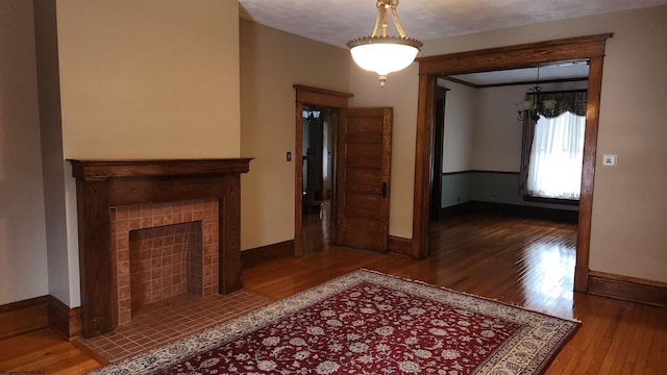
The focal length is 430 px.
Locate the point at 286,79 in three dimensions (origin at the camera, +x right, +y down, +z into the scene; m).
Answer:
(-0.57, -1.31, 5.17)

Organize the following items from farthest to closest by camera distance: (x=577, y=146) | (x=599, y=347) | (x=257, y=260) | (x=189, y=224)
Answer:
(x=577, y=146), (x=257, y=260), (x=189, y=224), (x=599, y=347)

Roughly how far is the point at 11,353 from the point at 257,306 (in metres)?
1.74

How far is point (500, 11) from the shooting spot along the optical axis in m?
4.21

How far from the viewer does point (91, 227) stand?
10.1ft

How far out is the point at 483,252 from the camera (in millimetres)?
5852

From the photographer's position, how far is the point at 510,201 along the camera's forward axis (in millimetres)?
9094

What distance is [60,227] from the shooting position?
313cm

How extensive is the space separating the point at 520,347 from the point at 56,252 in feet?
11.4

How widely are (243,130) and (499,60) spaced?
2988mm

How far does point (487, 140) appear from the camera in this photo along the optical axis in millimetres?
9266

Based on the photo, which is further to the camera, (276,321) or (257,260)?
(257,260)

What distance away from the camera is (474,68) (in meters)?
5.01

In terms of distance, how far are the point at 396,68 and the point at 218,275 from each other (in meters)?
2.52

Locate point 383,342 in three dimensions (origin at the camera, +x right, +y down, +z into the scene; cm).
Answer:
(36, 112, 308)

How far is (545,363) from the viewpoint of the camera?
2832 millimetres

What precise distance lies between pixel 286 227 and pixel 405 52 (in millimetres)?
3141

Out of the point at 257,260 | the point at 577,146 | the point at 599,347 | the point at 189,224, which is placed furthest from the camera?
the point at 577,146

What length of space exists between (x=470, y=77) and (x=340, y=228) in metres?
4.34

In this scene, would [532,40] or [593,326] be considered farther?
[532,40]

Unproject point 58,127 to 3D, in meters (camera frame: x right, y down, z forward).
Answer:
(-1.93, -0.42, 3.00)

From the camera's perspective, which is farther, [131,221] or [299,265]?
[299,265]

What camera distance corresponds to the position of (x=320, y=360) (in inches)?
110
